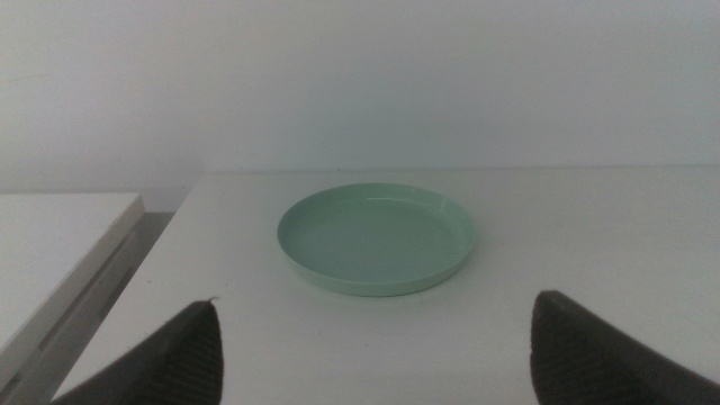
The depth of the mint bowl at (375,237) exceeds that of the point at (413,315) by 9.5 centimetres.
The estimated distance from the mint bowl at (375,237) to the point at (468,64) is 23.7 centimetres.
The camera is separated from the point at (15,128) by 61.0 centimetres.
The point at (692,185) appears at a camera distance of 57.6 centimetres.
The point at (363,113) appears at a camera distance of 60.3 centimetres.
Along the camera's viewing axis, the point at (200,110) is 60.1 centimetres out.
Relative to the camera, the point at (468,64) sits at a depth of 57.6 centimetres.
